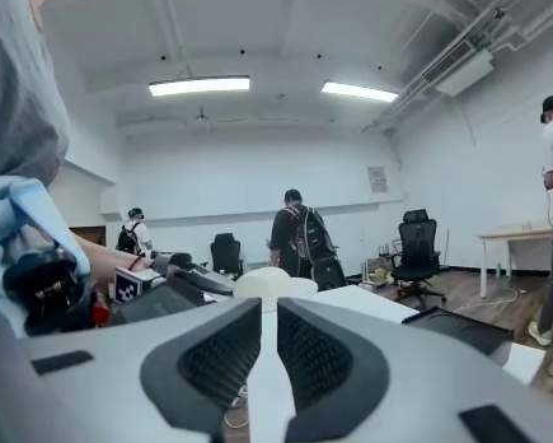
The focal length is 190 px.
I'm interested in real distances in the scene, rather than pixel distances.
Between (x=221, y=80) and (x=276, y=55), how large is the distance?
860mm

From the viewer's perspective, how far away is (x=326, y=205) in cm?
326.2

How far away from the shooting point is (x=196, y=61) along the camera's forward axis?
1.82m

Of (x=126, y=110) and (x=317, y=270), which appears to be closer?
(x=317, y=270)

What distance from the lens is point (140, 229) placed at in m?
2.01

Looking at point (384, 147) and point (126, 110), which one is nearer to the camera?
point (126, 110)

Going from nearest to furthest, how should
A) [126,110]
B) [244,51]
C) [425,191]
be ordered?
[244,51] < [126,110] < [425,191]

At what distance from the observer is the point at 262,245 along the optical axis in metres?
3.10

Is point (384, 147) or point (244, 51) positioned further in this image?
point (384, 147)

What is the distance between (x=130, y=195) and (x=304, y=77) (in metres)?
3.37

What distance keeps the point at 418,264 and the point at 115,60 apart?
452.6 centimetres

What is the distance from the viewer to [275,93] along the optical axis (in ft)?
8.50

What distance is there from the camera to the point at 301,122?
3.13 m

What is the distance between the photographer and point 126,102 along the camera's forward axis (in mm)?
2121

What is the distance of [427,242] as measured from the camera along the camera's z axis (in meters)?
2.03

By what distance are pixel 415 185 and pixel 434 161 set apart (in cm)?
60.7

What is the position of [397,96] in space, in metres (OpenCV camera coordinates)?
(1.639, -1.623, 2.030)

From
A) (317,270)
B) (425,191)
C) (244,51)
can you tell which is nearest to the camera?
(317,270)

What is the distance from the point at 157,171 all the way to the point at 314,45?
9.932 ft

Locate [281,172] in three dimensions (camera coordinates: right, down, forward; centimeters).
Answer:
(9.1, -82.4, 317.4)

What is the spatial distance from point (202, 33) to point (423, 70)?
2.74m

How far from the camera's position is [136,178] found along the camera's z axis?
2.78 meters

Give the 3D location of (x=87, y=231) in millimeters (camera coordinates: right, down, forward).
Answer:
(-3226, 242, 2466)
